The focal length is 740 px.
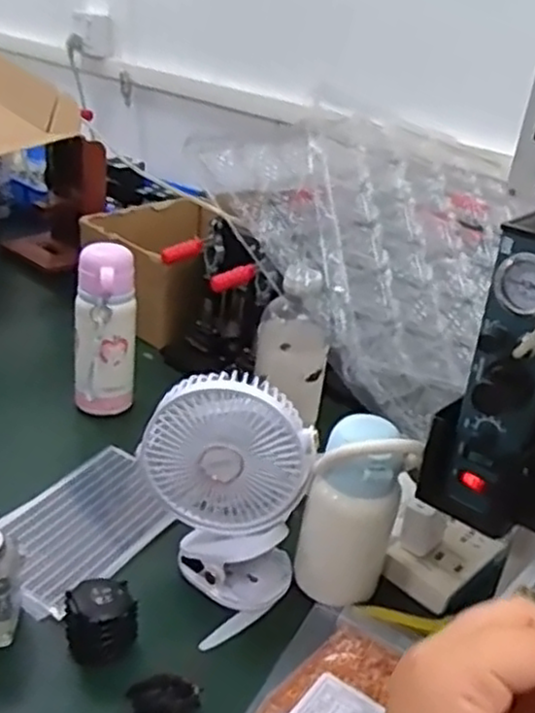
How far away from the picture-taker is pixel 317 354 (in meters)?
0.85

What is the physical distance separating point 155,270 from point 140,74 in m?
0.84

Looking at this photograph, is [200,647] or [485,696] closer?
[485,696]

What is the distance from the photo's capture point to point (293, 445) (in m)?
0.67

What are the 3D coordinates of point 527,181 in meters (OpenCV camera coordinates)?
(0.179, -0.120, 0.522)

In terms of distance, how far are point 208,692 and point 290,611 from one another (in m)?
0.12

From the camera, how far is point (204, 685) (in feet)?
1.97

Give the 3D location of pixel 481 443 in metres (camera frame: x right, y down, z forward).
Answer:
(0.165, 0.067, 0.579)

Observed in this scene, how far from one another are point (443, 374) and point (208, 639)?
0.35 metres

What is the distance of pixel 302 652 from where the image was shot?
2.126ft

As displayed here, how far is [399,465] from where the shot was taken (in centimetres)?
65.3

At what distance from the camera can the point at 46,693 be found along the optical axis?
582 millimetres

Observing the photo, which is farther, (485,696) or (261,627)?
(261,627)

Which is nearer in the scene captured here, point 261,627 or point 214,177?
point 261,627

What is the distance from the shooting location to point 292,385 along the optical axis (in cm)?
84.8

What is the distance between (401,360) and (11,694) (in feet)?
1.47

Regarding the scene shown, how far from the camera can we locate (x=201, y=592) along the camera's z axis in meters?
0.69

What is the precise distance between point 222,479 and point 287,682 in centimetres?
17.9

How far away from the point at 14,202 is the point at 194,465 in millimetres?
1142

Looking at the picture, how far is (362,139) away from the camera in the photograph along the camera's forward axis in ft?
3.09

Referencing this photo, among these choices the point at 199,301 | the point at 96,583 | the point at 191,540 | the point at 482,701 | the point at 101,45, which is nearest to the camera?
the point at 482,701

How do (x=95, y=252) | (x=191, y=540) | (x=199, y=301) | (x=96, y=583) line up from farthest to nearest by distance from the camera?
(x=199, y=301) > (x=95, y=252) > (x=191, y=540) > (x=96, y=583)

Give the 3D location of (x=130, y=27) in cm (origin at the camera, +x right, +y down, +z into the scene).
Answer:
(-30.8, -73.6, 168.2)
